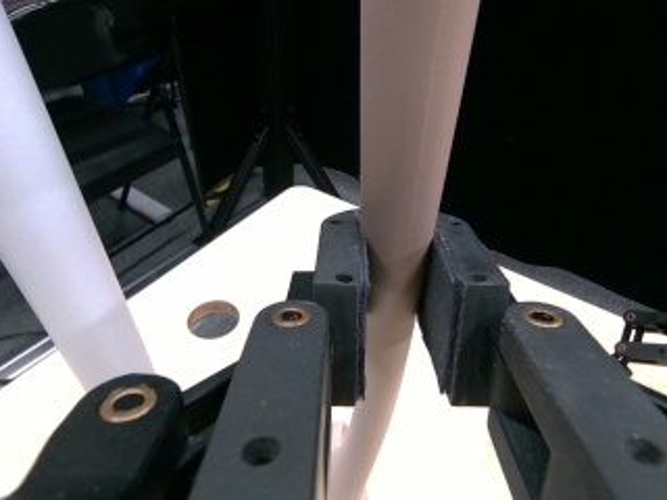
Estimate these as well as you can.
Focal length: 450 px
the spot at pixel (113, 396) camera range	62 mm
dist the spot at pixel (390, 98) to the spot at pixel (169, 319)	421 mm
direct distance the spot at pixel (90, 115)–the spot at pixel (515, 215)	1192 mm
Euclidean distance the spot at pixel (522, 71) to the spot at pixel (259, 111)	928 mm
